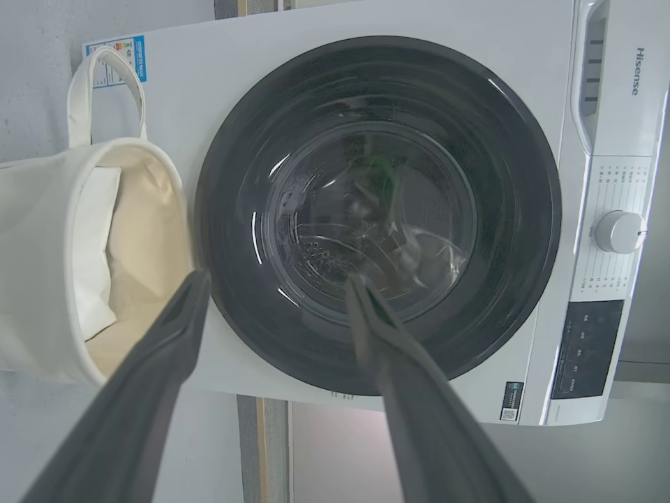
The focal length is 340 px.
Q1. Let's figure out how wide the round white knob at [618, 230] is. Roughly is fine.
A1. 2 inches

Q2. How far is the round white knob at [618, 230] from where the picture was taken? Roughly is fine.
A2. 16 inches

